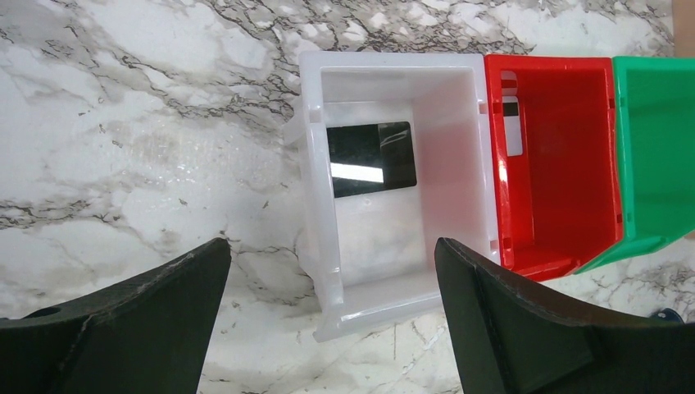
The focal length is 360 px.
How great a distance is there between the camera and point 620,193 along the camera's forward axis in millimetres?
272

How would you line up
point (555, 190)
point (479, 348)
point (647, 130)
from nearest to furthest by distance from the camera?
1. point (479, 348)
2. point (555, 190)
3. point (647, 130)

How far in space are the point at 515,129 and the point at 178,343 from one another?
32.6 cm

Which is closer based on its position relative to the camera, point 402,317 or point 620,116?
point 402,317

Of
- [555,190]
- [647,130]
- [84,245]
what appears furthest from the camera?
[647,130]

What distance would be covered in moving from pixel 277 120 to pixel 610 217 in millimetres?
266

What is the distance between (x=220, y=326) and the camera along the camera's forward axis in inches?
9.91

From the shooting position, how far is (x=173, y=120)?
238 mm

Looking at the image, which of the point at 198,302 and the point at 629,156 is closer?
the point at 198,302

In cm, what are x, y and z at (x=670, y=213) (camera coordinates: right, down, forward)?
(30.9, 1.2, 34.0)

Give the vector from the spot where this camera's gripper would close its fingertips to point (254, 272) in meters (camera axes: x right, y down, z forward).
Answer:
(-0.063, 0.033, 0.109)

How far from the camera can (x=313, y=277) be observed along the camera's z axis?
0.27 metres

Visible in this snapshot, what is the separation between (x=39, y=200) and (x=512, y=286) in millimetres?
264

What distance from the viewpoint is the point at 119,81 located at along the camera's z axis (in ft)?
0.75

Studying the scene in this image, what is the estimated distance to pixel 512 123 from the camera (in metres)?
0.33

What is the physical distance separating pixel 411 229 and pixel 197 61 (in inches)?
8.03

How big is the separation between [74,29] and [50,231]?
0.414 feet

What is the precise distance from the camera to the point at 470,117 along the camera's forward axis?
0.759 feet

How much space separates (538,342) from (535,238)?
308mm

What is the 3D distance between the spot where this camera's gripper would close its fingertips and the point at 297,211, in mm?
124

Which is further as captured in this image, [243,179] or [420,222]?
[420,222]

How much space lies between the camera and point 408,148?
0.29 m

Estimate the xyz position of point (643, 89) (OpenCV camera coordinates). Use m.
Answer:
(0.257, -0.098, 0.308)

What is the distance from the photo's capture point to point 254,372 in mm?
261

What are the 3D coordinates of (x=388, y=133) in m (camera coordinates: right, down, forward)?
(0.030, -0.055, 0.287)

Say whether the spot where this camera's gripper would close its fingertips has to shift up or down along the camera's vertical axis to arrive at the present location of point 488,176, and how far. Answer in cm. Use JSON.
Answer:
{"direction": "up", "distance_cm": 3.5}

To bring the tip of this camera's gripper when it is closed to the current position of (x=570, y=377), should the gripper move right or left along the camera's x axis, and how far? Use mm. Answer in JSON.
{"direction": "right", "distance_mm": 46}
